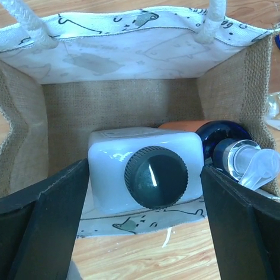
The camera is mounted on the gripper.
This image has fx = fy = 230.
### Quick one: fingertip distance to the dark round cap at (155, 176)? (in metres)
0.019

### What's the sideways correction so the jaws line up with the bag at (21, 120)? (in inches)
left: 3.8

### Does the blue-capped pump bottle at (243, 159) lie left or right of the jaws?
right

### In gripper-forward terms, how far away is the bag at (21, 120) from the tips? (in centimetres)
4.1

